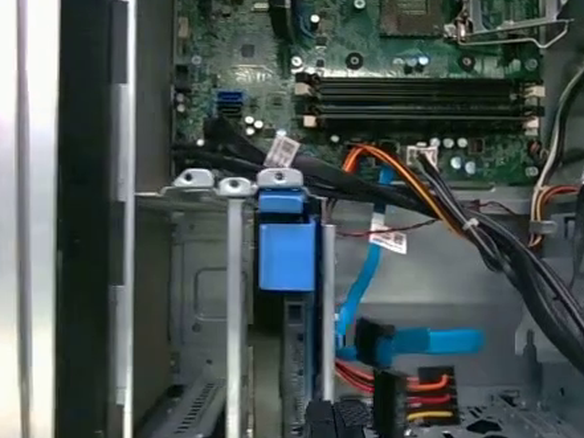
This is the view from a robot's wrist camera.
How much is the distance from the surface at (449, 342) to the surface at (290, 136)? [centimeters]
About 20.4 cm apart.
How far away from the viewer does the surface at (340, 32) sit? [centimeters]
The depth is 35.4 cm.
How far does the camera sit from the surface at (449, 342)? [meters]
That's 0.181 m.
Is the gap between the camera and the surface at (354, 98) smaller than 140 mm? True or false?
false
